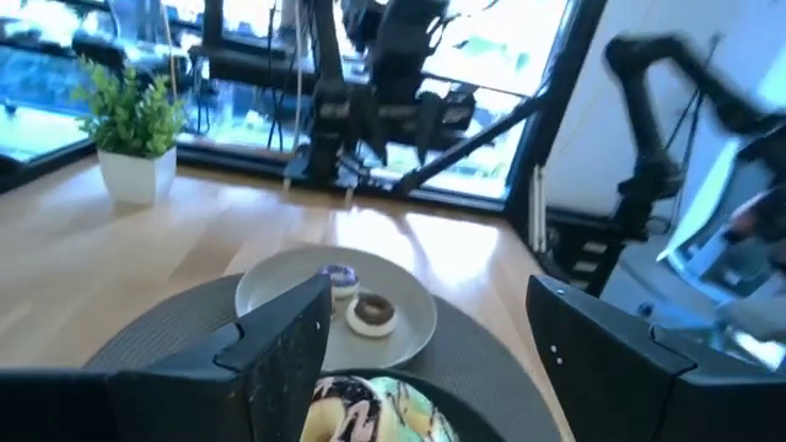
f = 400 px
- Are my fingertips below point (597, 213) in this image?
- Yes.
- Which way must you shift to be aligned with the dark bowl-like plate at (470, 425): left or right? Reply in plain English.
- Right!
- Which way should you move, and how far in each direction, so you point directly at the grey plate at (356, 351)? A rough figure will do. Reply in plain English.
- Correction is 5 centimeters to the left and 18 centimeters down.
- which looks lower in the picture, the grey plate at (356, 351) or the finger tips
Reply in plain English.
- The grey plate at (356, 351) is lower in the picture.
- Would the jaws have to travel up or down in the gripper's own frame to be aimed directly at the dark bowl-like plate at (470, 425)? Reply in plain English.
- In the gripper frame, the vertical direction toward the dark bowl-like plate at (470, 425) is down.
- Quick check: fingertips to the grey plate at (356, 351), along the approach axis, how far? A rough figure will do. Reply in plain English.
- It's 21 centimeters.
